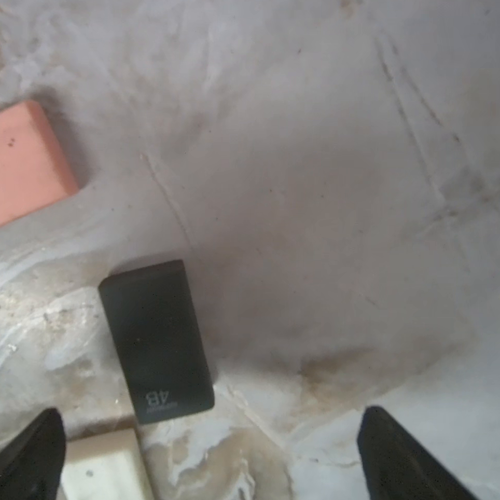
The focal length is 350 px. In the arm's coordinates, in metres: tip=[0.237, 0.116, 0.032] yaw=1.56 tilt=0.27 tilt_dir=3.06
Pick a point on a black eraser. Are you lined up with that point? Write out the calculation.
Black eraser: at (158, 341)
Where the gripper would land: (215, 397)
Offset right in the image ≈ -0.016 m
Offset up in the image ≈ 0.018 m
Image right, in the arm's axes = (cos(yaw), sin(yaw)) = (cos(1.56), sin(1.56)) = (0.011, 1.000)
Image up, in the arm's axes = (-sin(yaw), cos(yaw)) = (-1.000, 0.011)
Move = offset right · image right + offset up · image up = -0.016 · (0.011, 1.000) + 0.018 · (-1.000, 0.011) = (-0.018, -0.016) m
Goal = tip + move = (0.237, 0.116) + (-0.018, -0.016) = (0.219, 0.100) m
Length of the move = √((-0.018)² + (-0.016)²) = 0.024 m
Lined up (within 0.02 m)? 0.024 ≥ 0.02, so no
